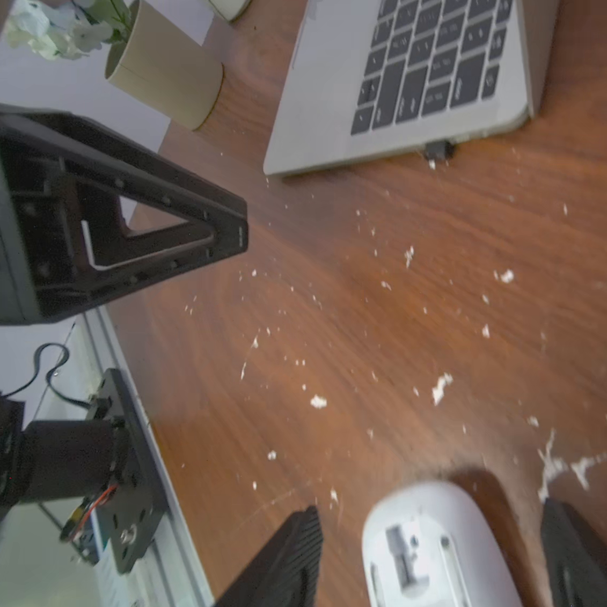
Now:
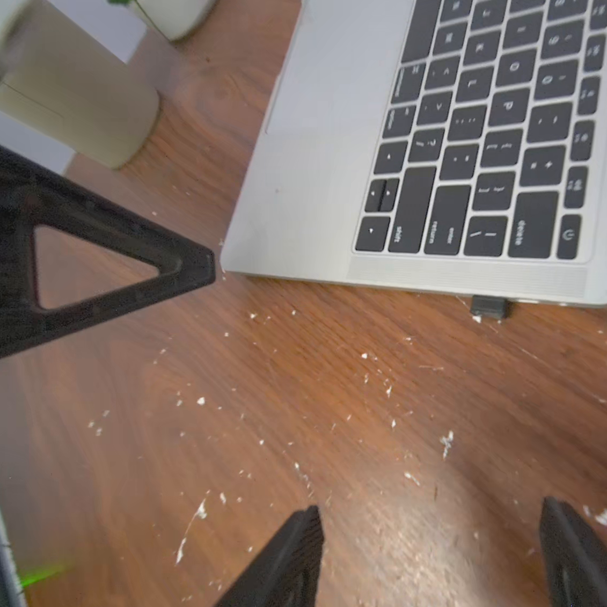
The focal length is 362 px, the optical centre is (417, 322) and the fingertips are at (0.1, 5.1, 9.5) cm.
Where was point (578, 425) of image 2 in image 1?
[494, 219]
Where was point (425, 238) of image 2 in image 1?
[396, 112]
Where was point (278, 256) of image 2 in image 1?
[300, 154]
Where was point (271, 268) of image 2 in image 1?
[296, 164]
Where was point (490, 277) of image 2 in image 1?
[437, 127]
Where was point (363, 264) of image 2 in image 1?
[355, 143]
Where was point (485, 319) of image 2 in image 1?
[437, 163]
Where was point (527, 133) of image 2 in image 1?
[468, 13]
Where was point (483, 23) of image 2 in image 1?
out of view
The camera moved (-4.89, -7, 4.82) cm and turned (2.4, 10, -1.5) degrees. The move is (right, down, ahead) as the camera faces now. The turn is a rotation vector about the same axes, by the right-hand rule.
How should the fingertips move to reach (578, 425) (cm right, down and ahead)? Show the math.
In image 1: (494, 219)
Lens distortion: small, but non-square pixels can throw off triangulation
Depth by eye ≈ 12.5 cm
Right of the camera ≈ 5.5 cm
Down from the camera ≈ 3.3 cm
Offset = (right, down, depth) - fingertips = (5.5, 3.3, 12.5) - (0.1, 5.1, 9.5) = (5.4, -1.8, 3.0) cm
Is that point where the fingertips would close? no
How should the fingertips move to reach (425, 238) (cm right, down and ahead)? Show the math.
In image 1: (396, 112)
Lens distortion: small, but non-square pixels can throw off triangulation
Depth by eye ≈ 15.9 cm
Right of the camera ≈ 0.3 cm
Down from the camera ≈ -3.5 cm
Offset = (right, down, depth) - fingertips = (0.3, -3.5, 15.9) - (0.1, 5.1, 9.5) = (0.2, -8.6, 6.4) cm
Is that point where the fingertips would close? no
